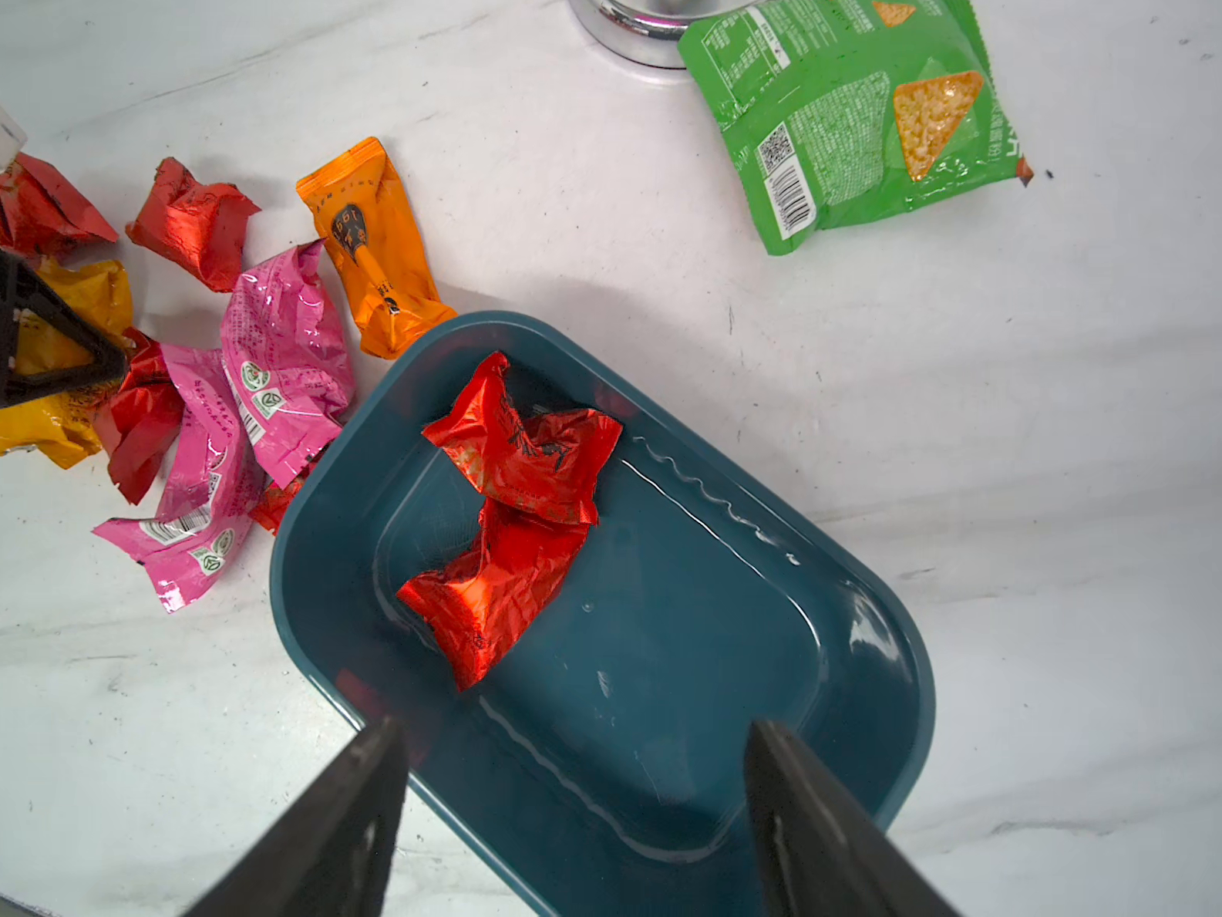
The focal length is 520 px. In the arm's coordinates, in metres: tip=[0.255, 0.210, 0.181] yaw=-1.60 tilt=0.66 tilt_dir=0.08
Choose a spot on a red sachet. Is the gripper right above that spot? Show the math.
Red sachet: pixel (191, 217)
Going straight down, the gripper lands at: (611, 634)
Offset right in the picture ≈ -0.213 m
Offset up in the picture ≈ 0.192 m
Picture right, in the arm's axes = (cos(yaw), sin(yaw)) = (cos(-1.60), sin(-1.60)) = (-0.029, -1.000)
Picture up, in the arm's axes = (-sin(yaw), cos(yaw)) = (1.000, -0.029)
Move = offset right × picture right + offset up × picture up = -0.213 × (-0.029, -1.000) + 0.192 × (1.000, -0.029) = (0.198, 0.207) m
Goal = tip + move = (0.255, 0.210) + (0.198, 0.207) = (0.453, 0.417) m
Distance to move = √(0.198² + 0.207²) = 0.286 m
Lined up (within 0.02 m)? 0.286 ≥ 0.02, so no
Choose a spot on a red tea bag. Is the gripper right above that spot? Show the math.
Red tea bag: pixel (479, 600)
Going straight down, the gripper lands at: (611, 634)
Offset right in the picture ≈ -0.055 m
Offset up in the picture ≈ 0.016 m
Picture right, in the arm's axes = (cos(yaw), sin(yaw)) = (cos(-1.60), sin(-1.60)) = (-0.029, -1.000)
Picture up, in the arm's axes = (-sin(yaw), cos(yaw)) = (1.000, -0.029)
Move = offset right × picture right + offset up × picture up = -0.055 × (-0.029, -1.000) + 0.016 × (1.000, -0.029) = (0.018, 0.055) m
Goal = tip + move = (0.255, 0.210) + (0.018, 0.055) = (0.273, 0.265) m
Distance to move = √(0.018² + 0.055²) = 0.058 m
Lined up (within 0.02 m)? 0.058 ≥ 0.02, so no
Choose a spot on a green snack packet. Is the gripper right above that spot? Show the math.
Green snack packet: pixel (844, 85)
Going straight down, the gripper lands at: (611, 634)
Offset right in the picture ≈ 0.109 m
Offset up in the picture ≈ 0.233 m
Picture right, in the arm's axes = (cos(yaw), sin(yaw)) = (cos(-1.60), sin(-1.60)) = (-0.029, -1.000)
Picture up, in the arm's axes = (-sin(yaw), cos(yaw)) = (1.000, -0.029)
Move = offset right × picture right + offset up × picture up = 0.109 × (-0.029, -1.000) + 0.233 × (1.000, -0.029) = (0.230, -0.116) m
Goal = tip + move = (0.255, 0.210) + (0.230, -0.116) = (0.485, 0.094) m
Distance to move = √(0.230² + (-0.116)²) = 0.258 m
Lined up (within 0.02 m)? 0.258 ≥ 0.02, so no
